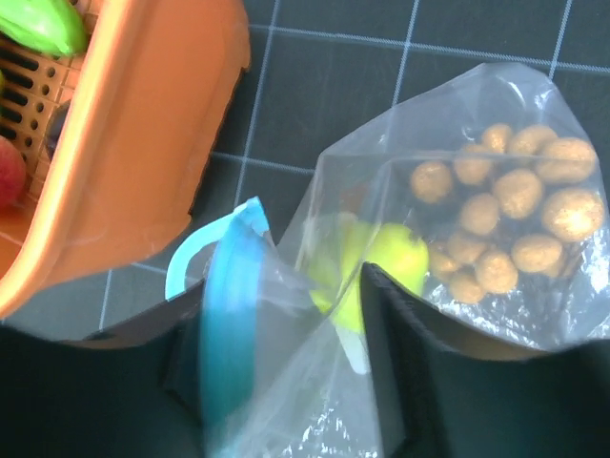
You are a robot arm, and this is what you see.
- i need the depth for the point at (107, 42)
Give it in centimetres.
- Its depth is about 14.2 centimeters.
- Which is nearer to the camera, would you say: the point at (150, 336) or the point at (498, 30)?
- The point at (150, 336) is closest.
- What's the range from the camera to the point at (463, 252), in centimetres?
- The camera is 22.3 centimeters from the point at (463, 252).
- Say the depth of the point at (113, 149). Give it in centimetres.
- Its depth is about 17.2 centimeters.
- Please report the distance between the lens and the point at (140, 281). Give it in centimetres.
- About 32.7 centimeters.
